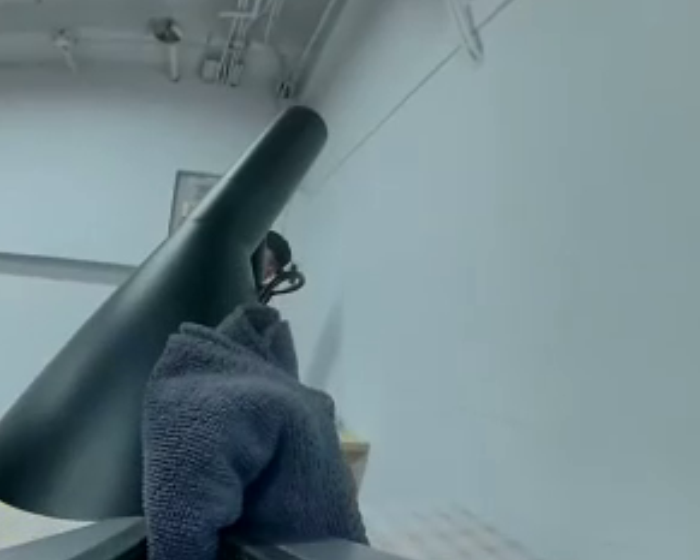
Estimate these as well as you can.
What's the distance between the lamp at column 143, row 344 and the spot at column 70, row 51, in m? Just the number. 3.09
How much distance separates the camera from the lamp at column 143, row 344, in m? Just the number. 0.12
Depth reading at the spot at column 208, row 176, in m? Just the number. 2.59
